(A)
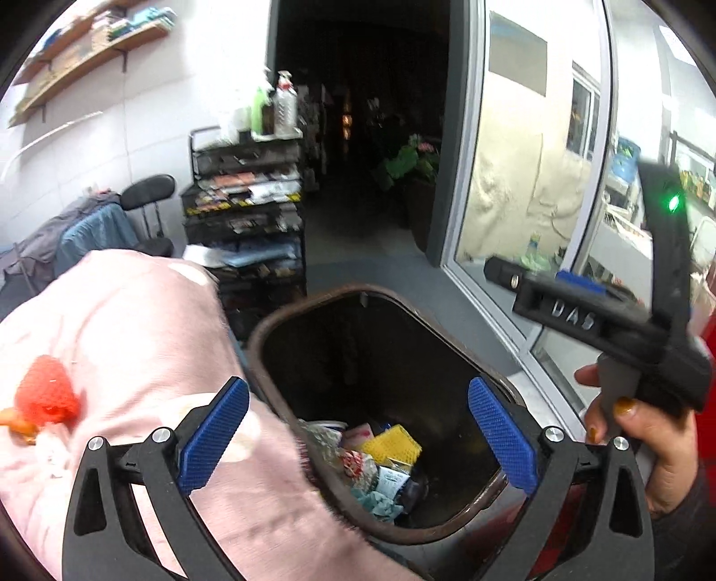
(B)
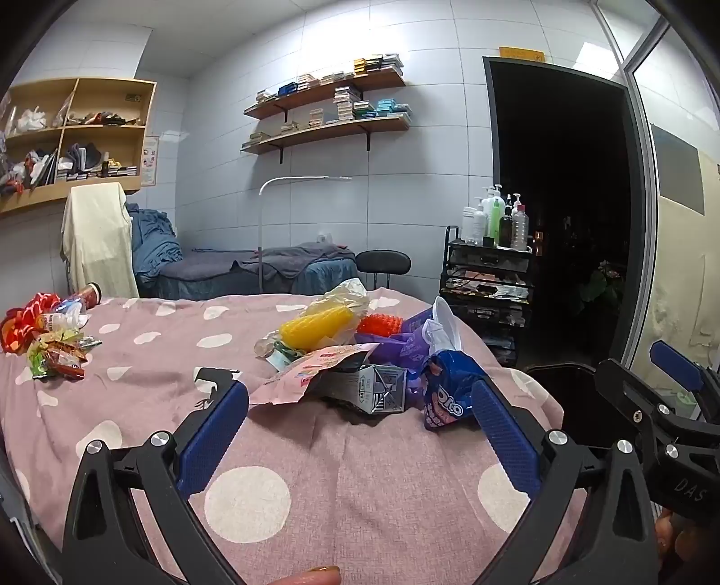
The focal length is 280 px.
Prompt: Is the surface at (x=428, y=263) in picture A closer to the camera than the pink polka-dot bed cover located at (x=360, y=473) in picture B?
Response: Nope

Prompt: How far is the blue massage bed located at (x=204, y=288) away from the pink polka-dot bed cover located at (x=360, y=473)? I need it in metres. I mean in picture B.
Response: Approximately 1.41 m

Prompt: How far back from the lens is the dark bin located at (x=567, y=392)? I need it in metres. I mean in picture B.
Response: Approximately 0.43 m

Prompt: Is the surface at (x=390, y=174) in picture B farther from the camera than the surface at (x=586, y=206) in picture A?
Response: Yep

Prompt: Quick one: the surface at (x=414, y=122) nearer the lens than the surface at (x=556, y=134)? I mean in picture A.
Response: Nope

